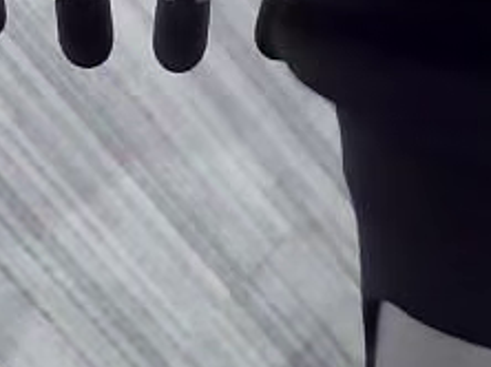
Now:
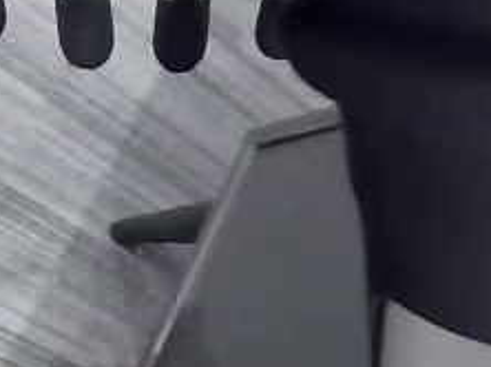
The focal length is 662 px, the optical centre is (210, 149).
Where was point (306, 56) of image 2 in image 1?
on the gripper
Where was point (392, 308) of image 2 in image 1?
on the gripper
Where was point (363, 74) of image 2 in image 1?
on the gripper
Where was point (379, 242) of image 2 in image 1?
on the gripper
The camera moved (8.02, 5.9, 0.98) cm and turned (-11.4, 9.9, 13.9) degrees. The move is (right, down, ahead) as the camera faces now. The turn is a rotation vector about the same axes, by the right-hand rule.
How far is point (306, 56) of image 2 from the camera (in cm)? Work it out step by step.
Same point in image 1: it moves with the camera, so can't triangulate
Depth by eye ≈ 6.4 cm
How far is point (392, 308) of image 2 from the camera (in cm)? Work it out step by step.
Same point in image 1: it moves with the camera, so can't triangulate
Depth by eye ≈ 6.7 cm
